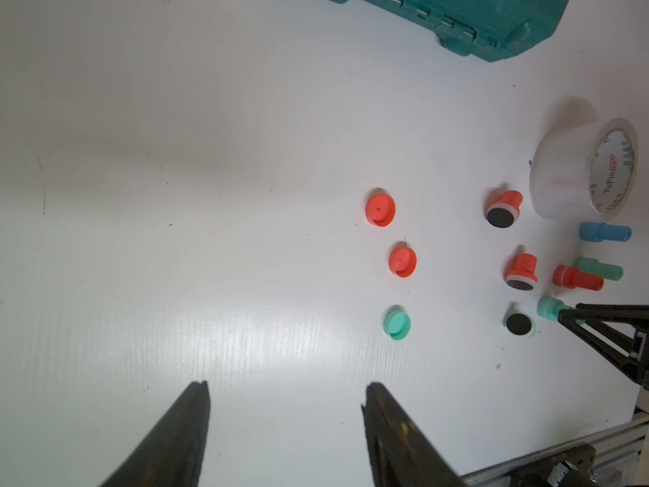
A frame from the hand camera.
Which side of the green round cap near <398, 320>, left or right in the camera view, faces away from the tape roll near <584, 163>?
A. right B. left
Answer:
B.
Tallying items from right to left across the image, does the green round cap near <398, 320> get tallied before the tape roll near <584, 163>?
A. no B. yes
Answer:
A.
